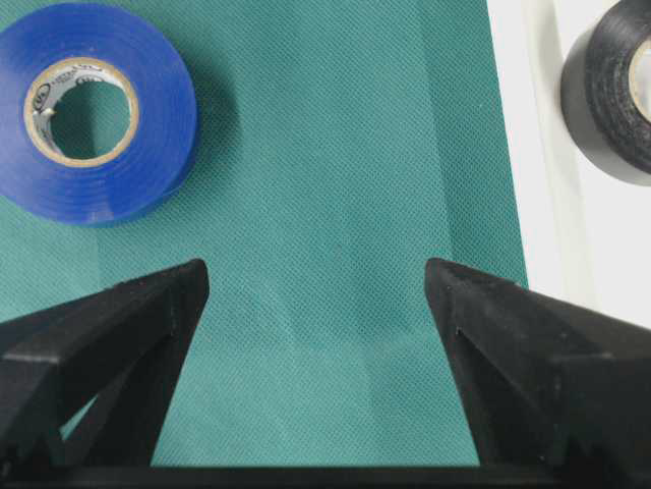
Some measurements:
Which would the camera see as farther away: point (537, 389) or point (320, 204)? point (320, 204)
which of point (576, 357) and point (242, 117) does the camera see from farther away point (242, 117)
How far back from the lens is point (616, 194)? 25.3 cm
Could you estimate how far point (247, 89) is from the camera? 24.6 cm
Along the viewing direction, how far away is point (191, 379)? 23.9 cm
